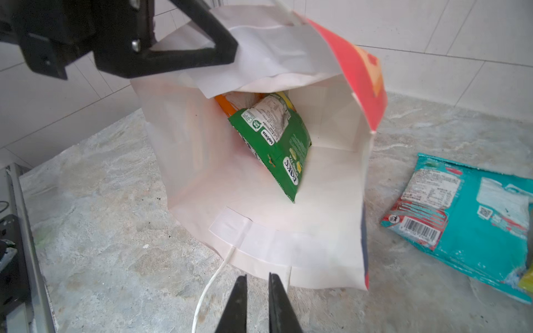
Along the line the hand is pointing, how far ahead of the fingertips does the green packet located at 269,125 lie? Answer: 7.6 inches.
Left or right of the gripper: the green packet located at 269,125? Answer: Hmm, right.
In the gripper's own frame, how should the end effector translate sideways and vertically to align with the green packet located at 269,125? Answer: The gripper should go 0.5 inches right and 1.2 inches up.
